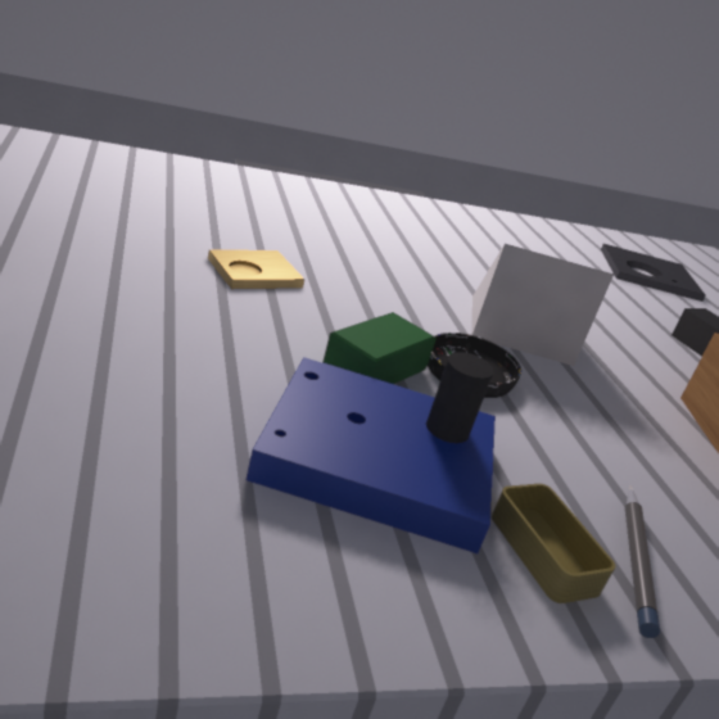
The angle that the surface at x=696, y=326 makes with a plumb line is 1 degree.
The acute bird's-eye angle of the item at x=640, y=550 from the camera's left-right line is 76 degrees.
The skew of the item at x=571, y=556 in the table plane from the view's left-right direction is 68 degrees.
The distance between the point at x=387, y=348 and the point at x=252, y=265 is 17.2 centimeters.
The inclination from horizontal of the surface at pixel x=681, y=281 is 1 degree.
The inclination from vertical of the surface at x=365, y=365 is 1 degree.
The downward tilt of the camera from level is 29 degrees.
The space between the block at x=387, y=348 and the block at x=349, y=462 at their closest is 0.7 centimeters.
